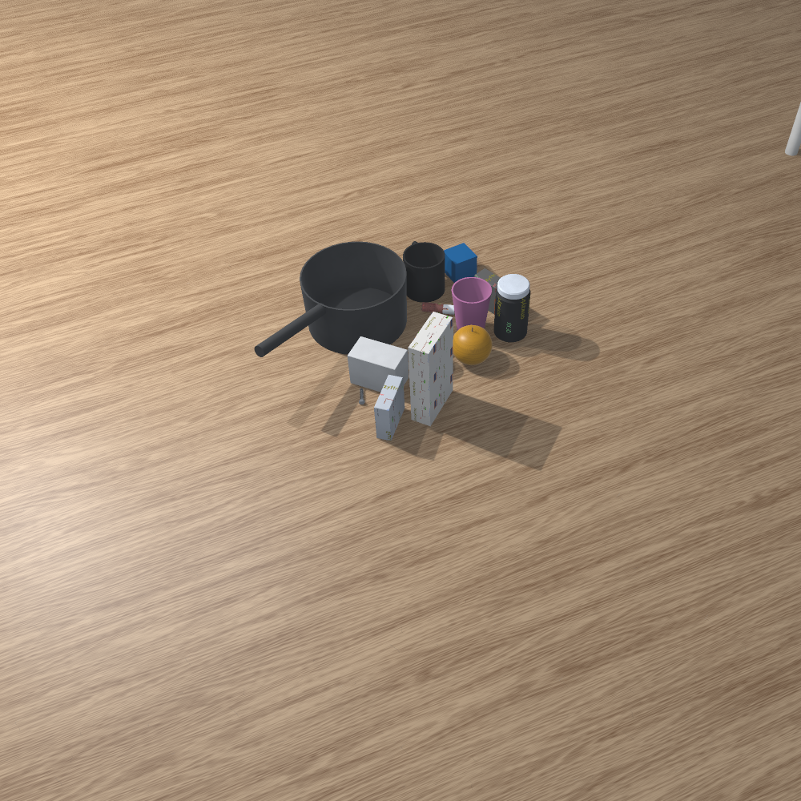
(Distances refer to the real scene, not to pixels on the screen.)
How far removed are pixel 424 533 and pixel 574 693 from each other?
33.1 centimetres

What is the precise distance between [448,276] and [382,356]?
0.331 metres

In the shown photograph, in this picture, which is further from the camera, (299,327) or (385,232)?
(385,232)

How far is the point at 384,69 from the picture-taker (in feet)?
7.877

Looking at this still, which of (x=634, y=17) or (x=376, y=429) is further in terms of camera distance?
(x=634, y=17)

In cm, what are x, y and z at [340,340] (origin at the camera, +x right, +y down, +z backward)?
(-11.3, -11.1, -163.3)

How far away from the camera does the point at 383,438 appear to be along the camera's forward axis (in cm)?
151.1

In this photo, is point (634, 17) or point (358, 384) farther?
point (634, 17)

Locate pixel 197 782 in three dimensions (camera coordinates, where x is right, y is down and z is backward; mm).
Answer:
(-263, 495, -1137)

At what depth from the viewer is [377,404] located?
1.460m

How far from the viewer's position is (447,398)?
1.569 meters

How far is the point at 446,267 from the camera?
70.48 inches

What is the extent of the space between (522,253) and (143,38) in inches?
57.90

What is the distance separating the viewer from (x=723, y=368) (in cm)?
159.6

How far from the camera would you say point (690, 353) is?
162.4 centimetres

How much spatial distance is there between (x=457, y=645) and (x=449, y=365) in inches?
19.28

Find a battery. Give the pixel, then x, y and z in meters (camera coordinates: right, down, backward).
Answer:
[437,307], at (0.073, -0.181, -1.713)

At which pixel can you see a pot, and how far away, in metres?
(349, 288), 1.780 metres

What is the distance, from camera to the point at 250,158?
212.8 centimetres
